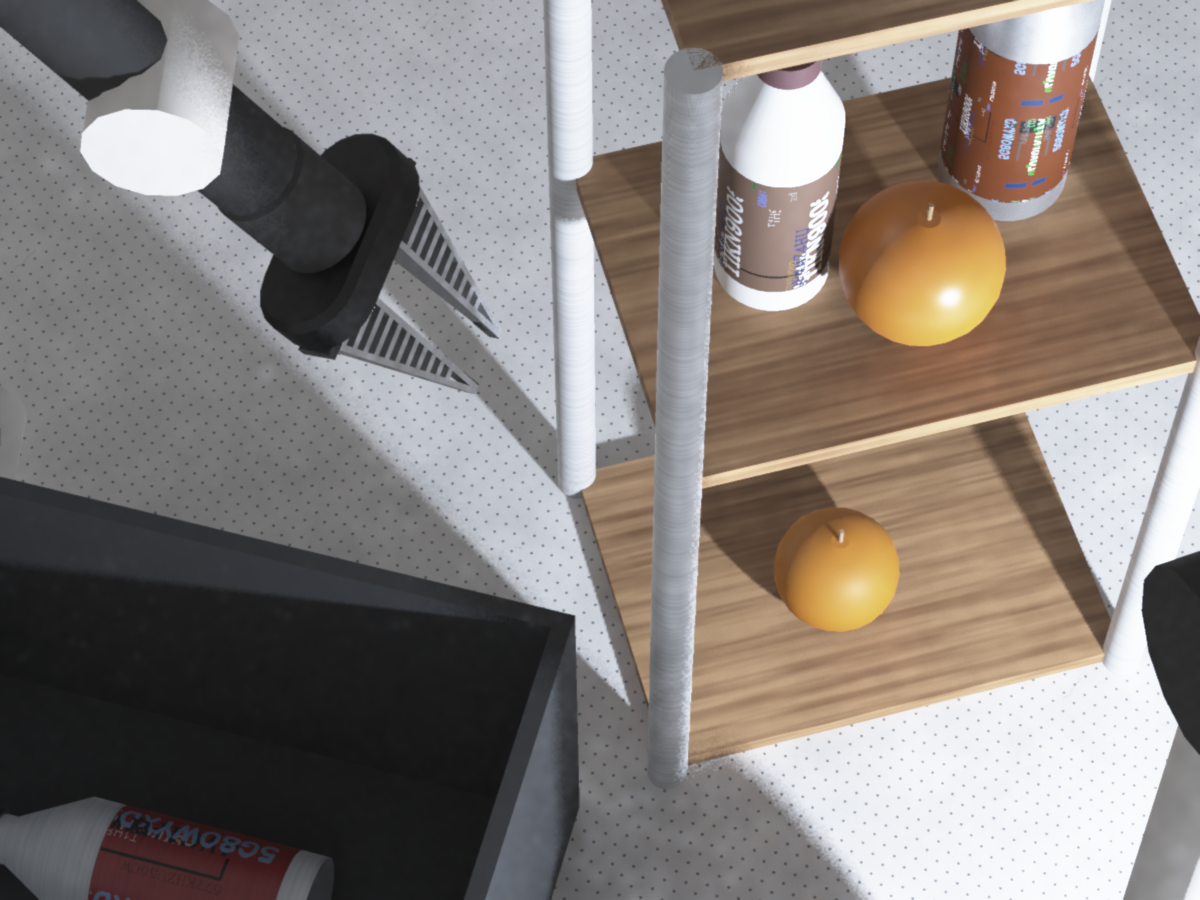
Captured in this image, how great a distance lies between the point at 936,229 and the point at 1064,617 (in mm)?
384

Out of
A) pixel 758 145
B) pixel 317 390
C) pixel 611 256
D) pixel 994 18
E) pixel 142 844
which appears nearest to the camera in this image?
pixel 994 18

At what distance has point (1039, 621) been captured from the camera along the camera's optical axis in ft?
5.34

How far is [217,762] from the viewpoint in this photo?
159.1 cm

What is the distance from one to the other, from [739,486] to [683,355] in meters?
0.46

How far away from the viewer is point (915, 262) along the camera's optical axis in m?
1.31

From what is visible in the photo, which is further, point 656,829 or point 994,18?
point 656,829

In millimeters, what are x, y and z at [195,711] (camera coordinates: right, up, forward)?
(-222, -143, 1589)

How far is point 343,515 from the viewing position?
1.68 metres

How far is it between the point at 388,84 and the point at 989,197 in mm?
565

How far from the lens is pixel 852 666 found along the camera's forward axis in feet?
5.29

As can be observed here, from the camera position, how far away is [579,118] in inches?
54.32

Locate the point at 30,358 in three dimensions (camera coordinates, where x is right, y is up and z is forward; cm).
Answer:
(-34.1, 5.5, 173.4)

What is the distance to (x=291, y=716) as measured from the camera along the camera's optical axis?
156.0 cm

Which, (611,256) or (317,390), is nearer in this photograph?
(611,256)

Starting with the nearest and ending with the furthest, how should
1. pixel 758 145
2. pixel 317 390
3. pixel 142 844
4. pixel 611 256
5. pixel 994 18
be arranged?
1. pixel 994 18
2. pixel 758 145
3. pixel 611 256
4. pixel 142 844
5. pixel 317 390

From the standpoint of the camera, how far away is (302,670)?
1507 millimetres

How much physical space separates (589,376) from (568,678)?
0.719ft

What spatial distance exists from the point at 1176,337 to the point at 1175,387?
358mm

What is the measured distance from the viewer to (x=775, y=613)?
64.18 inches

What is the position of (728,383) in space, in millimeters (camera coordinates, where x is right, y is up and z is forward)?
(60, 31, 1356)

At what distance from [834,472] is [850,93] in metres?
0.29

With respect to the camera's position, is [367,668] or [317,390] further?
[317,390]
